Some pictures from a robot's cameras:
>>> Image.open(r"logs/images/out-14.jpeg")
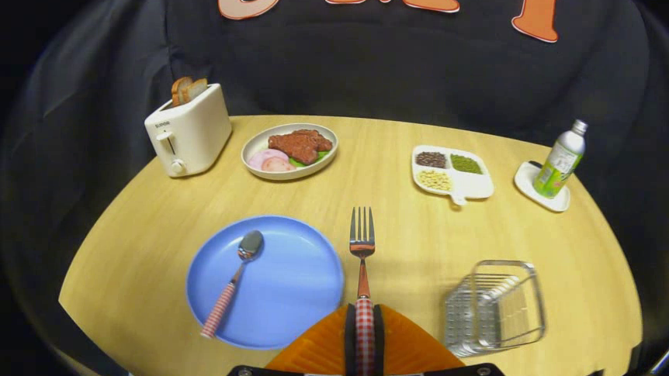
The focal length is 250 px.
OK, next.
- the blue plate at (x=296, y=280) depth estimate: 29.6 centimeters
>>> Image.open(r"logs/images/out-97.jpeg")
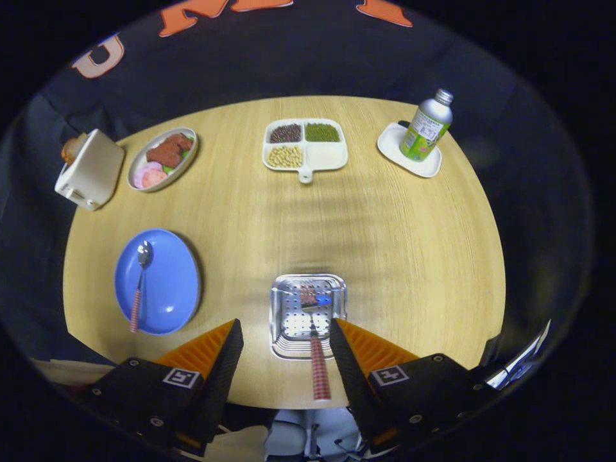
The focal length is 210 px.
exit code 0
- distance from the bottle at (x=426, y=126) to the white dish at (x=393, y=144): 11.6 centimeters
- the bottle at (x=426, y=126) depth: 26.2 centimeters
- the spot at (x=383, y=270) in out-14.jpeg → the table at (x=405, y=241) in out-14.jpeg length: 6.3 centimeters
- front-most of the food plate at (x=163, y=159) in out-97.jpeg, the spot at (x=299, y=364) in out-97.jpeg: The spot at (x=299, y=364) in out-97.jpeg
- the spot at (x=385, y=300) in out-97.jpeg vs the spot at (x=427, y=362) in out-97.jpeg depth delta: 20.8 centimeters
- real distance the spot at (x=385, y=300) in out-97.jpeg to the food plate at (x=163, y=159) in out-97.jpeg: 53.6 centimeters
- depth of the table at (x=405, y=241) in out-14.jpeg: 34.2 centimeters
